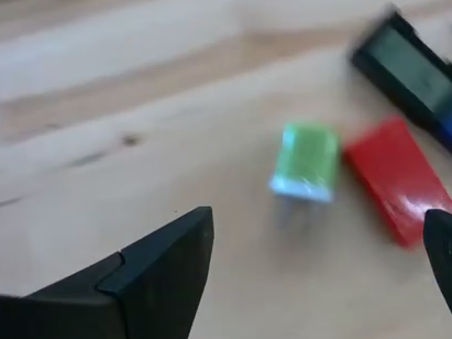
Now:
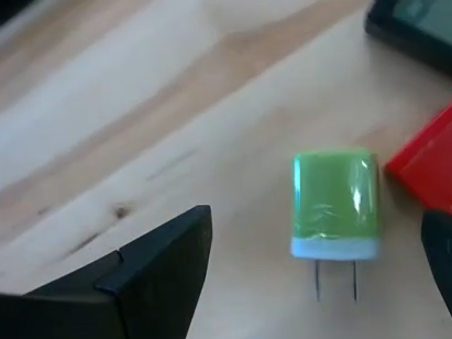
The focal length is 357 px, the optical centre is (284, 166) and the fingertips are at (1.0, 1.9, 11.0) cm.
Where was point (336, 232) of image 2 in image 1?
[310, 181]
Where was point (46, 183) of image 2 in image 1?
[61, 103]
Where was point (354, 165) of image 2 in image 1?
[328, 141]
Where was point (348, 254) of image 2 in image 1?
[317, 197]
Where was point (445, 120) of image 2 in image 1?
[387, 129]
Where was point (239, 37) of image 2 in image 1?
[256, 34]
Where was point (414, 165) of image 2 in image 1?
[362, 153]
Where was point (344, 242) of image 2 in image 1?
[315, 188]
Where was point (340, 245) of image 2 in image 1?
[312, 190]
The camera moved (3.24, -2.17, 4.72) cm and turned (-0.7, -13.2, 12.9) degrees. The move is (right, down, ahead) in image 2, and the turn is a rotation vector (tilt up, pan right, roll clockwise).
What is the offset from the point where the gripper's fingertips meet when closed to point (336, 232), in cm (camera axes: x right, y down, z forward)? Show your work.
Match in image 1: (310, 181)
Lens distortion: small
Corrected for the turn = (310, 181) rotated by (0.7, 13.2, -12.9) degrees = (397, 161)
Shift in y = 161 - 232 = -71 px
Pixels from centre = 161 - 166 = -5 px
Depth = (focal length · move down - pixels from centre · move ahead) / shift = (357 · (-2.17) - (-5) · 4.72) / (-71) = (-774.69 - (-23.6)) / (-71) = -751.09 / (-71) = 10.6 cm
Right of the camera = (x - centre x) · depth / focal length = (336 - 284) · 10.6 / 357 = 1.5 cm
Down from the camera = (y - centre y) · depth / focal length = (232 - 166) · 10.6 / 357 = 2.0 cm
Offset = (right, down, depth) - fingertips = (1.5, 2.0, 10.6) - (1.0, 1.9, 11.0) = (0.5, 0.1, -0.4) cm
Would the fingertips close on that exact spot? yes
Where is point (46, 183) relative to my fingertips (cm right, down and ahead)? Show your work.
Match in image 1: (61, 103)
Lens distortion: small
Corrected for the turn = (61, 103) rotated by (0.7, 13.2, -12.9) degrees = (154, 143)
Shift in x = 154 - 46 = 108 px
Pixels from centre = 154 - 284 = -130 px
Depth = (focal length · move right - pixels from centre · move ahead) / shift = (357 · 3.24 - (-130) · 4.72) / 108 = (1156.68 - (-613.6)) / 108 = 1770.28 / 108 = 16.4 cm
Right of the camera ≈ -11.1 cm
Down from the camera ≈ 0.8 cm
Offset = (right, down, depth) - fingertips = (-11.1, 0.8, 16.4) - (1.0, 1.9, 11.0) = (-12.1, -1.1, 5.4) cm
Would the fingertips close on that exact spot? no
